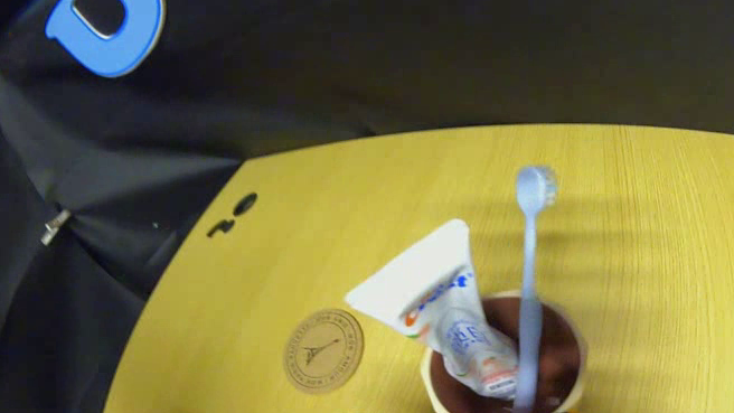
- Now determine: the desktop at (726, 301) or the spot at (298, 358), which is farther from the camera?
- In terms of distance to the camera, between the desktop at (726, 301) and the spot at (298, 358) the larger belongs to the spot at (298, 358).
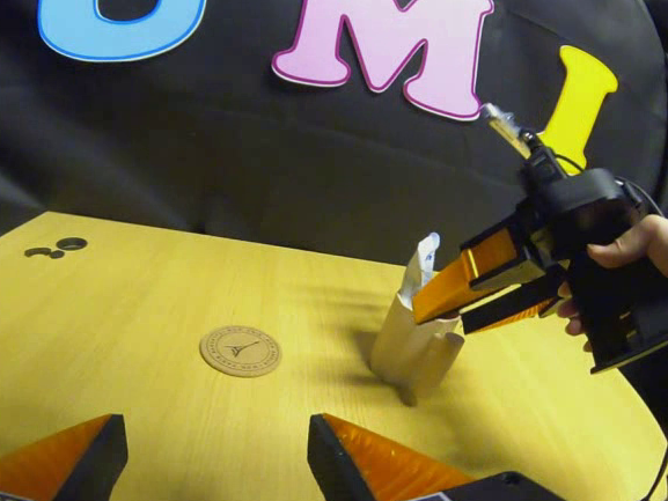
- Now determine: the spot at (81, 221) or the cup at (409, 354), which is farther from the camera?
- In terms of distance to the camera, between the spot at (81, 221) and the cup at (409, 354) the larger belongs to the spot at (81, 221).
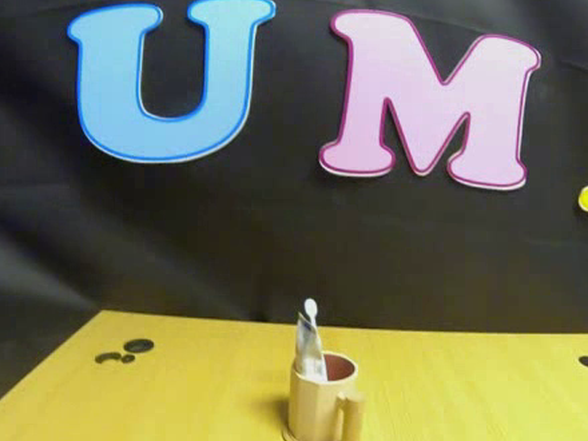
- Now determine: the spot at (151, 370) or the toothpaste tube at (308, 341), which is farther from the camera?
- In terms of distance to the camera, between the spot at (151, 370) and the toothpaste tube at (308, 341) the larger belongs to the spot at (151, 370).
